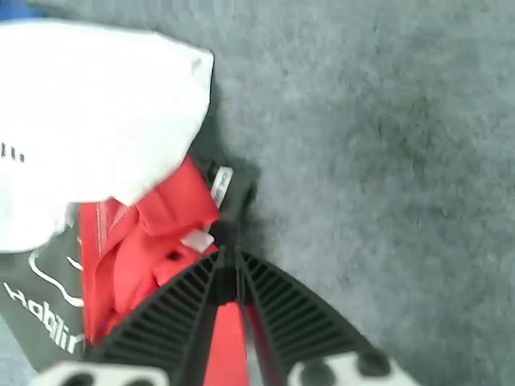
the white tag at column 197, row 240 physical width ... 0.5in
